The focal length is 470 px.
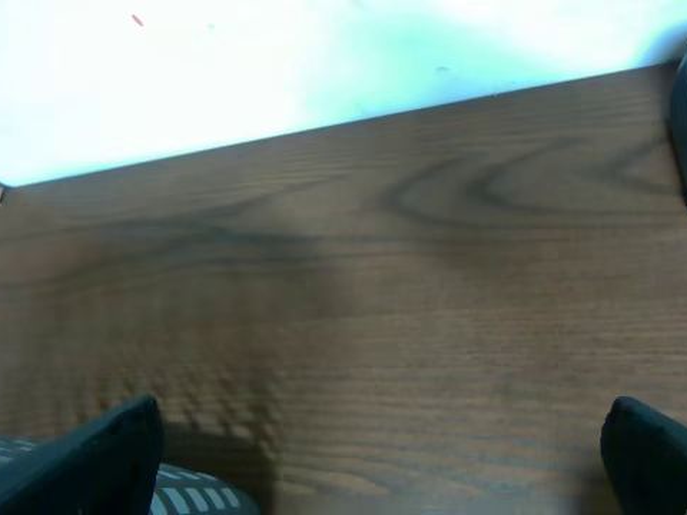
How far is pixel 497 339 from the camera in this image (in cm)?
36.6

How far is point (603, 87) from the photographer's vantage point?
0.411m

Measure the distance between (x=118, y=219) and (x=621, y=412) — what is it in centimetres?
56.4

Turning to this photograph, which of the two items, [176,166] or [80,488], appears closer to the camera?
[80,488]

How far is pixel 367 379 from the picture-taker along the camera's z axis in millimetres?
389

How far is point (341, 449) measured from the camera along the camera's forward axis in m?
0.376

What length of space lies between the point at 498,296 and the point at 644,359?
0.115 m

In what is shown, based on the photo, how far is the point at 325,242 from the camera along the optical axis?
45.0 centimetres

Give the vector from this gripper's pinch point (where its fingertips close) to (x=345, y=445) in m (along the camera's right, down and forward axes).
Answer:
(-0.004, 0.118, 0.281)

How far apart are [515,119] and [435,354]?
0.765ft

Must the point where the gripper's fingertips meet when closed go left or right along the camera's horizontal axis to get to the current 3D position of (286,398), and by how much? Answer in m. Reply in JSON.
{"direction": "left", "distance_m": 0.055}

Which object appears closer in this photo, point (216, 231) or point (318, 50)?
point (318, 50)

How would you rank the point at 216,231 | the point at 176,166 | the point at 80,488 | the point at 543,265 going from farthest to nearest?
the point at 176,166 > the point at 216,231 > the point at 543,265 > the point at 80,488

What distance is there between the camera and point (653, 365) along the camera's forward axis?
0.322 m

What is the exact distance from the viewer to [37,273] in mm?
562

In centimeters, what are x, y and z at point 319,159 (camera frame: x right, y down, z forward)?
(-2.4, -10.2, 48.7)

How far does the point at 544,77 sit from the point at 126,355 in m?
0.490

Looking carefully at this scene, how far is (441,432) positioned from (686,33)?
0.392m

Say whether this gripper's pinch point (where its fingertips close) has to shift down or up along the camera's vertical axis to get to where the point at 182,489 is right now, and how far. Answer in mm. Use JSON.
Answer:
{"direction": "down", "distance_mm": 122}

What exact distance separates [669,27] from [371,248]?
1.034 feet

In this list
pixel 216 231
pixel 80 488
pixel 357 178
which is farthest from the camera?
pixel 216 231

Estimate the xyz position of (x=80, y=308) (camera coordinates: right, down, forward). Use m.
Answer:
(-0.282, 0.055, 0.521)

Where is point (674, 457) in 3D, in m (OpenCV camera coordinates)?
(0.052, 0.032, 0.069)

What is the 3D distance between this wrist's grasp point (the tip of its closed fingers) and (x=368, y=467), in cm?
30.0

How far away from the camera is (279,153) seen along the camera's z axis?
507 mm

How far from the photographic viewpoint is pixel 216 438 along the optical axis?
0.415m

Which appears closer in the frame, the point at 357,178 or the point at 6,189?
the point at 357,178
